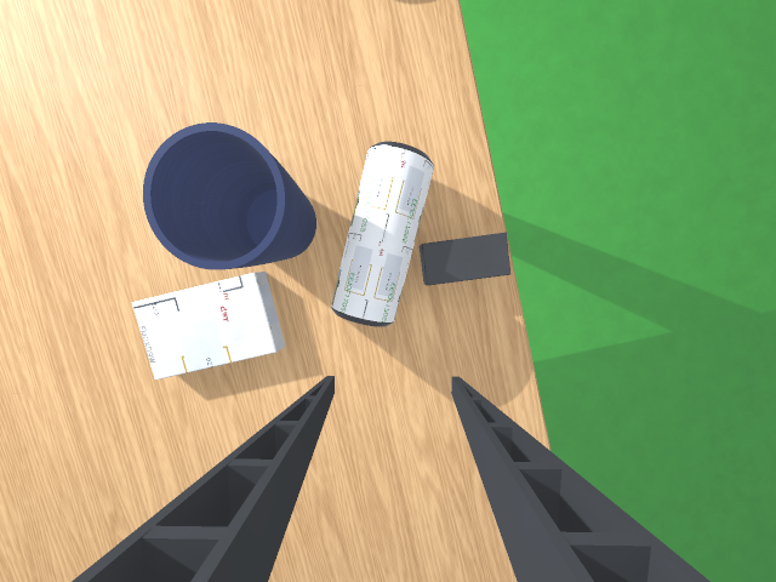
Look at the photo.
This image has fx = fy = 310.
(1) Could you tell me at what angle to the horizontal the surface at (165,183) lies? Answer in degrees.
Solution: approximately 88°
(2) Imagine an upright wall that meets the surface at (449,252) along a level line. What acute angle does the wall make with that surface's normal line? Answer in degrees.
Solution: approximately 0°
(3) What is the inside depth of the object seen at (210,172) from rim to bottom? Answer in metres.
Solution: approximately 0.10 metres
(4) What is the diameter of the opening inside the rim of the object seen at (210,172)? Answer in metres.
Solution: approximately 0.07 metres
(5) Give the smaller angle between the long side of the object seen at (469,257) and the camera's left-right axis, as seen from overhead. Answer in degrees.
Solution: approximately 8°
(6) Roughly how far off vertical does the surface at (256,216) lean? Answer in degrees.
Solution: approximately 90°
